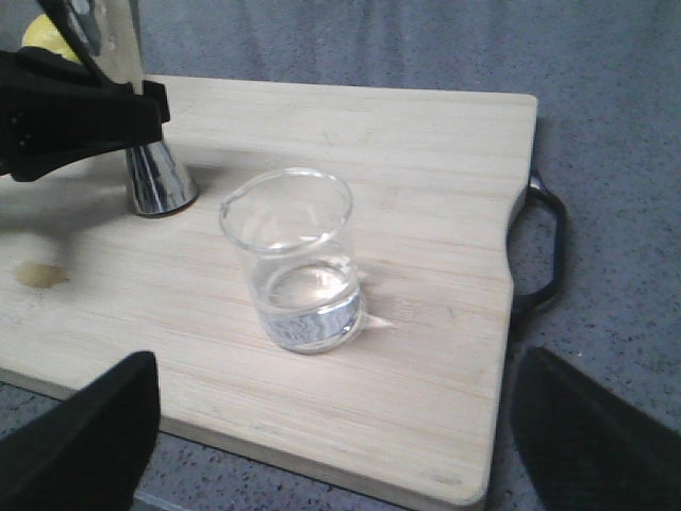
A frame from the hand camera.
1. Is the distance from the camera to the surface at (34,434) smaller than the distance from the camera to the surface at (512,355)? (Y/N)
Y.
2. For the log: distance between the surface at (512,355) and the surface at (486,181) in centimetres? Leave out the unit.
10.3
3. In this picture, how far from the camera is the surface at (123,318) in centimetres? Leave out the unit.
24.1
